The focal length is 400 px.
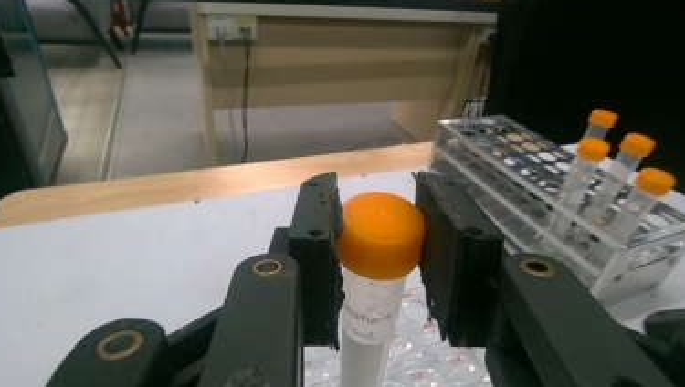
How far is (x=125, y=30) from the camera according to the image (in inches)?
139.88

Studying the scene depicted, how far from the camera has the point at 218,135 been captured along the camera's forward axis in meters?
1.744

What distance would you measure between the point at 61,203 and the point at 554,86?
4.537 ft

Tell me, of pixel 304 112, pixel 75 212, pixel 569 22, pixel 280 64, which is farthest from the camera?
pixel 304 112

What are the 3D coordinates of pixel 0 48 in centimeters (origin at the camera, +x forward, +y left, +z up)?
(108.5, 95.5, 40.7)

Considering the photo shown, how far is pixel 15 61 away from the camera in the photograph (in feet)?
4.138

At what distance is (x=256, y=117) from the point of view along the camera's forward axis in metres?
2.361

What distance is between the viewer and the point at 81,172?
5.583 feet

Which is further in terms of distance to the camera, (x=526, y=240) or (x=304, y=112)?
(x=304, y=112)

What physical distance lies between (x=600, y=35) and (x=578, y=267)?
110.5 centimetres

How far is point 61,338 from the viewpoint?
0.856 feet

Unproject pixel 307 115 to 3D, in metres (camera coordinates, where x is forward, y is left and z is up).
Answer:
(2.482, 0.218, 0.486)

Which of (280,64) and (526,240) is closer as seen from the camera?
(526,240)

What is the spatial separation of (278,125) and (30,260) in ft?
6.705

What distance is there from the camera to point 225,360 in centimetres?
5.2

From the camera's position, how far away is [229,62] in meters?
1.457

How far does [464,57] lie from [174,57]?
2.666m

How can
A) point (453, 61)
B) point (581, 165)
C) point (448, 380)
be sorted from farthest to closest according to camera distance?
point (453, 61)
point (581, 165)
point (448, 380)

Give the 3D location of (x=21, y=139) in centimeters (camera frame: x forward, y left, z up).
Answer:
(119.0, 99.0, 16.6)

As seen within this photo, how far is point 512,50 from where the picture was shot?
1396 millimetres

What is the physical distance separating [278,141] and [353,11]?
2.712 feet

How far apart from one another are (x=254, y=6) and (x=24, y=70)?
0.826 m

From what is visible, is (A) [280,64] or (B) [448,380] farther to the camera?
(A) [280,64]
